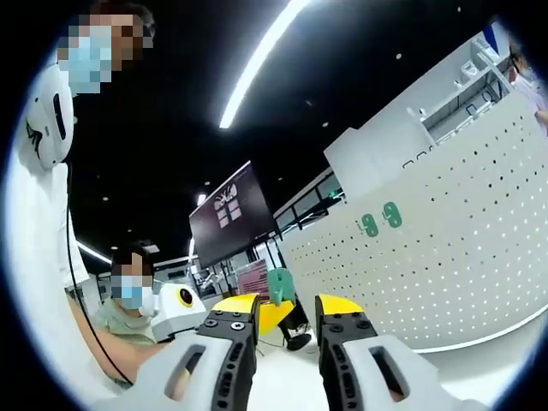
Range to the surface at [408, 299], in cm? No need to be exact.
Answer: 25 cm
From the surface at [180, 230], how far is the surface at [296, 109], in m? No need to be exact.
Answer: 3.77 m
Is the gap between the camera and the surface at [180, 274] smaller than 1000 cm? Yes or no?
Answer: yes
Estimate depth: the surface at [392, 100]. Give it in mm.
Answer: 2108 mm
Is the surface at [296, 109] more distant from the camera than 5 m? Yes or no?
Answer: no
